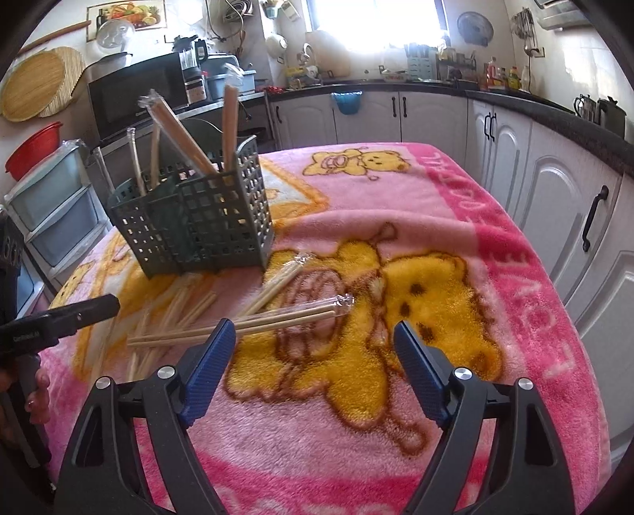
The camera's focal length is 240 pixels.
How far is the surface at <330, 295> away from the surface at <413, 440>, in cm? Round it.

Approximately 13 cm.

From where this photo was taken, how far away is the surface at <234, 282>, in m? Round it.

Approximately 0.24 m.

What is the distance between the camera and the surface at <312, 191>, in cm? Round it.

Approximately 37 cm.

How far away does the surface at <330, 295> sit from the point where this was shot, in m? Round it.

Approximately 0.21 m.

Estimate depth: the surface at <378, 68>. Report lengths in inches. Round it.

Approximately 55 in.

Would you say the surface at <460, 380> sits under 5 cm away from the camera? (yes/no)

No.

